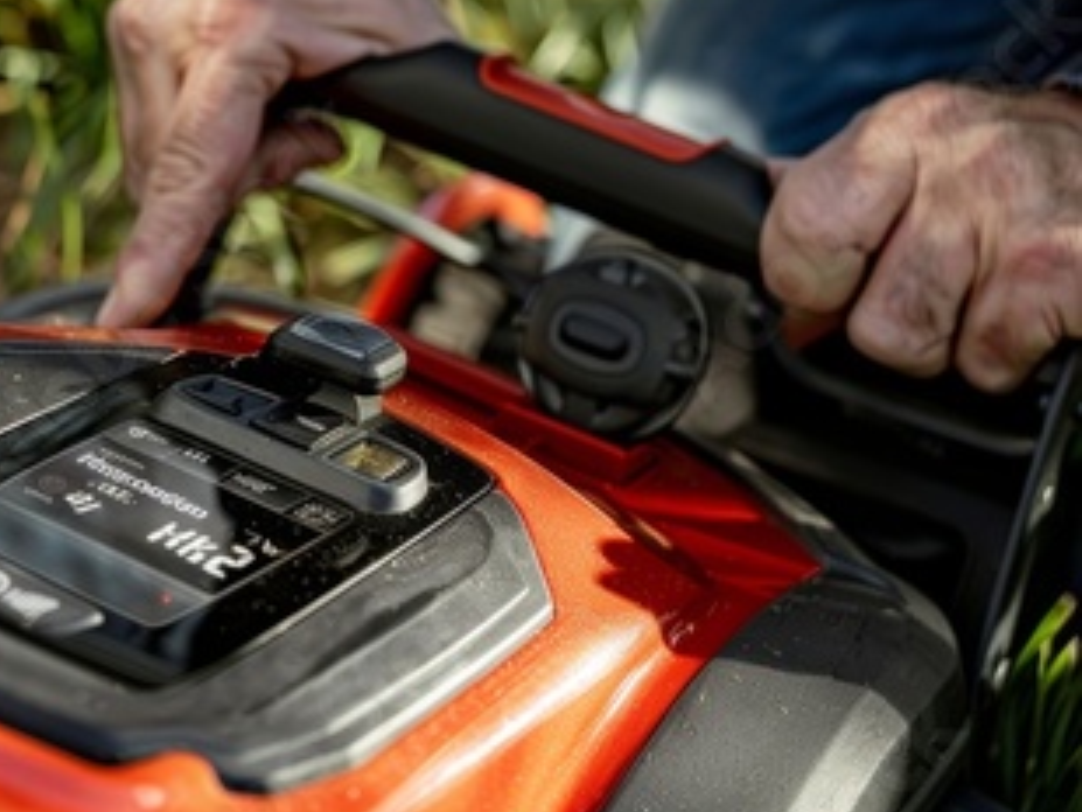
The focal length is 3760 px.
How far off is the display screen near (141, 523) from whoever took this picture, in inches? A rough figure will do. Depth: 38 in.
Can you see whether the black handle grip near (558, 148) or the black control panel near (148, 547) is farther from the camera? The black handle grip sits farther back.
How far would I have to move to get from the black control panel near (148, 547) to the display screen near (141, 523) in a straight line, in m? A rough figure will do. Around 0.01 m, point to point.
